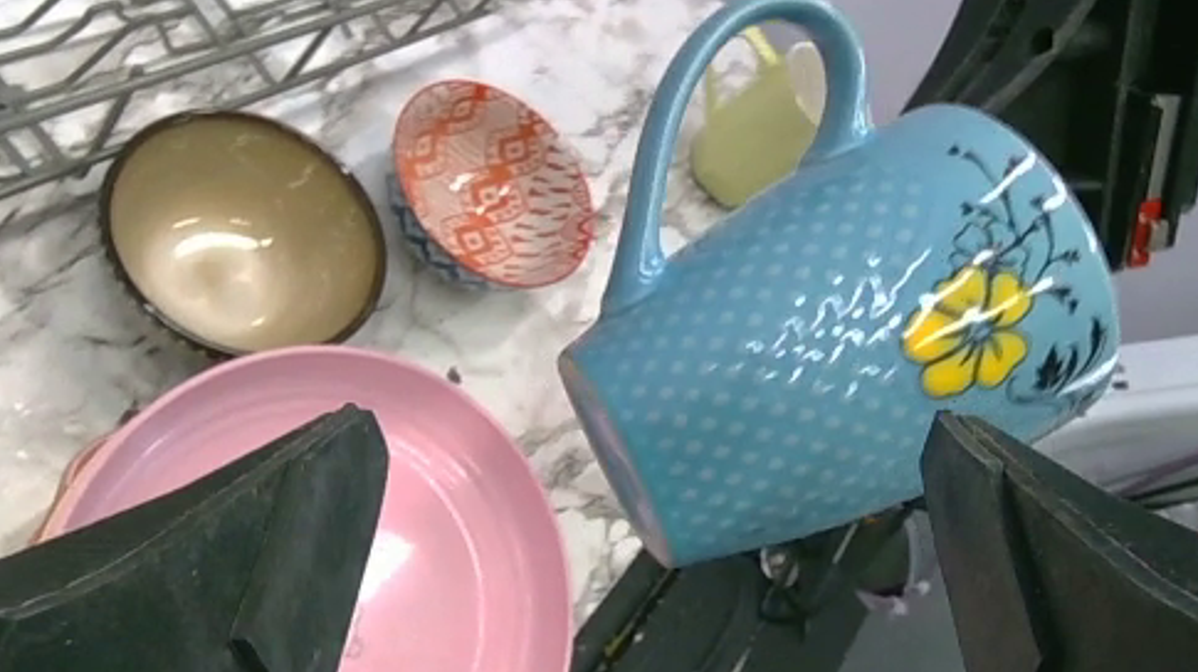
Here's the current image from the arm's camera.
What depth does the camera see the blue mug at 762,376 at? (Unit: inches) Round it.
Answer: Around 7 in.
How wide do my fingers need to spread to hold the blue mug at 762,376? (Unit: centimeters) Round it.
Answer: Around 11 cm.
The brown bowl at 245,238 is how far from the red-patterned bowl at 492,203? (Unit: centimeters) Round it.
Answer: Around 14 cm.
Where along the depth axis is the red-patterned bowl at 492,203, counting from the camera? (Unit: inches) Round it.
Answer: Around 21 in.
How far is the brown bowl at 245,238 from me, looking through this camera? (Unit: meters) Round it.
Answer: Around 0.44 m.
